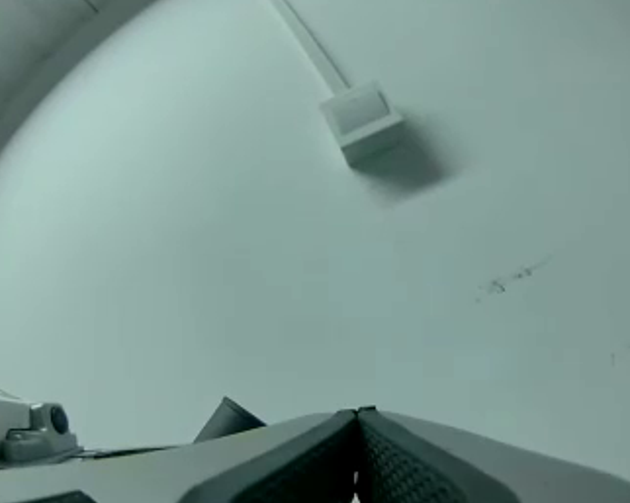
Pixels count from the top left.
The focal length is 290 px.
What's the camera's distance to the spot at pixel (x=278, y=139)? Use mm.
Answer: 418 millimeters
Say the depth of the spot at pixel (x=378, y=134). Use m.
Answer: 0.356 meters
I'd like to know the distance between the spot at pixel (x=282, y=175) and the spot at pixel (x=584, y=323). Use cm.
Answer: 42.7 centimeters
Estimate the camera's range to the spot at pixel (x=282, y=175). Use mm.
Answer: 403 millimeters
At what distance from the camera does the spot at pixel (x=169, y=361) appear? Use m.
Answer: 0.393 meters
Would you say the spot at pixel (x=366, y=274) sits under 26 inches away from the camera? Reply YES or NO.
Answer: YES
